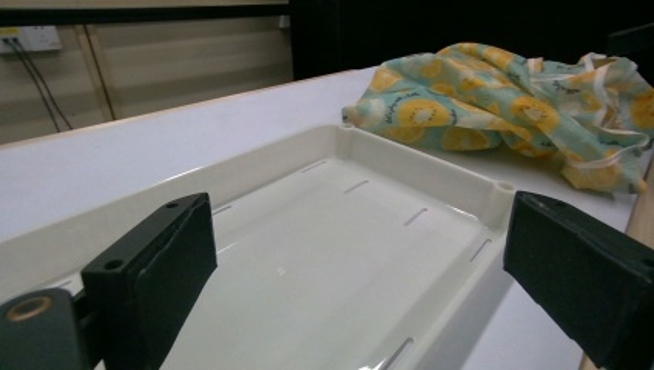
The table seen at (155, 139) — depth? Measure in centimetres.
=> 39 cm, roughly.
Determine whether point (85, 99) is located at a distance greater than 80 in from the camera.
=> no
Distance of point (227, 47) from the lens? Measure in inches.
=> It's about 66 in away.
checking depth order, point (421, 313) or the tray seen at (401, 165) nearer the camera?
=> Point (421, 313) is nearer the lens.
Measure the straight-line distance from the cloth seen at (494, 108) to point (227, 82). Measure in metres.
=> ~1.65 m
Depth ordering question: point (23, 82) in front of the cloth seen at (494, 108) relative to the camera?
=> no
